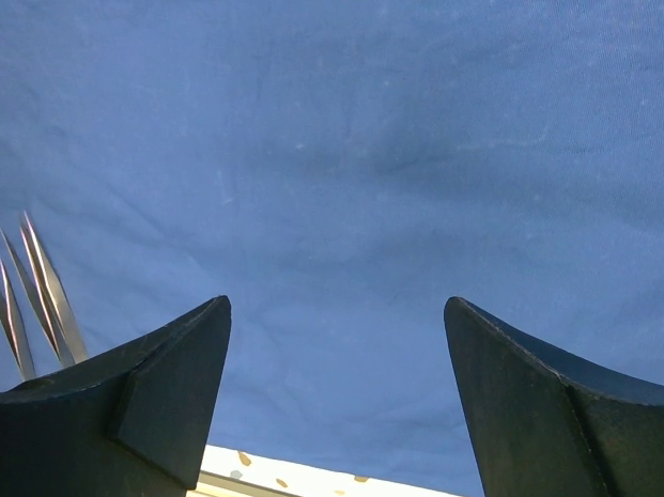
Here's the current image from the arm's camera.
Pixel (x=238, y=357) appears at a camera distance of 29.5 cm.
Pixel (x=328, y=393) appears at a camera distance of 28.8 cm.
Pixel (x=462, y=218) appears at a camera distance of 21.5 cm.
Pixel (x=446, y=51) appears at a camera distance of 18.7 cm.
